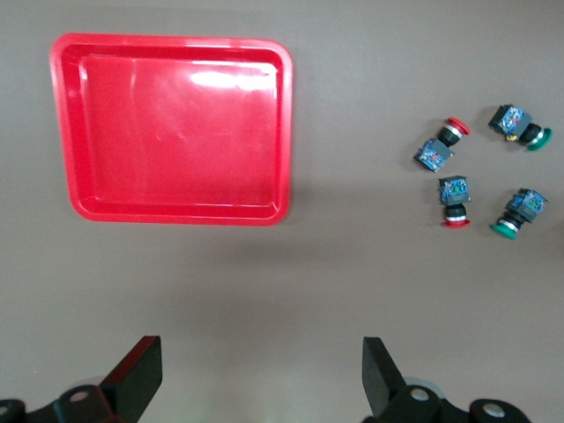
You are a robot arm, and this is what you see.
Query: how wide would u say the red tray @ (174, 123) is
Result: 33.2 centimeters
